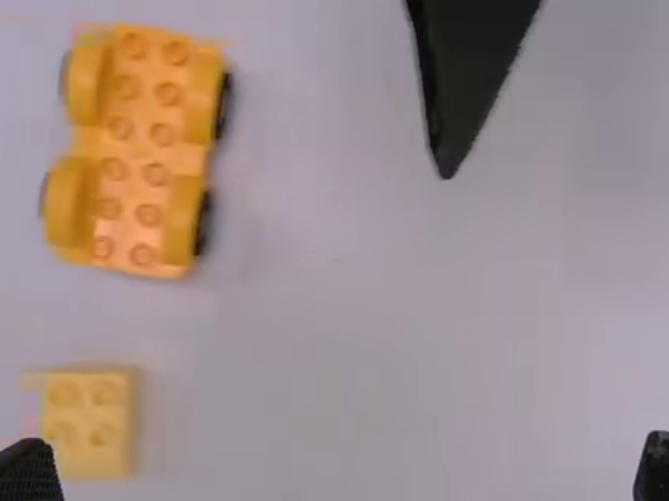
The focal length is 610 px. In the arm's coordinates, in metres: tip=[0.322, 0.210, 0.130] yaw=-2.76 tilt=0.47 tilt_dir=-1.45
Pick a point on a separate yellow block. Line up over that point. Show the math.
Separate yellow block: at (88, 412)
Going straight down, the gripper lands at: (296, 331)
Error right in the picture ≈ -0.081 m
Error up in the picture ≈ -0.028 m
Picture right, in the arm's axes = (cos(yaw), sin(yaw)) = (cos(-2.76), sin(-2.76)) = (-0.928, -0.372)
Picture up, in the arm's axes = (-sin(yaw), cos(yaw)) = (0.372, -0.928)
Move = error right × picture right + error up × picture up = -0.081 × (-0.928, -0.372) + (-0.028) × (0.372, -0.928) = (0.065, 0.056) m
Goal = tip + move = (0.322, 0.210) + (0.065, 0.056) = (0.387, 0.266) m
Distance to move = √(0.065² + 0.056²) = 0.086 m
Lined up to begin with (within 0.02 m)? 0.086 ≥ 0.02, so no
